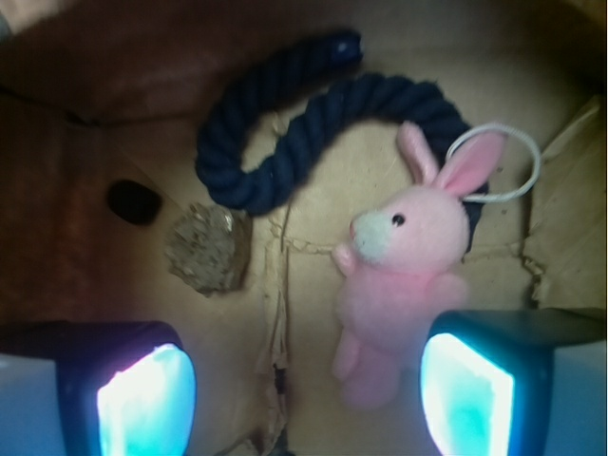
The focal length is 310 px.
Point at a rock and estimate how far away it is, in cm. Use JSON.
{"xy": [205, 249], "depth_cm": 11.4}
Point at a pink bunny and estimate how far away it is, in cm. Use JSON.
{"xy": [404, 275], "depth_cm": 10.3}
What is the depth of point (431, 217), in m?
0.10
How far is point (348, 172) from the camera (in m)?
0.14
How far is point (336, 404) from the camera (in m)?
0.13
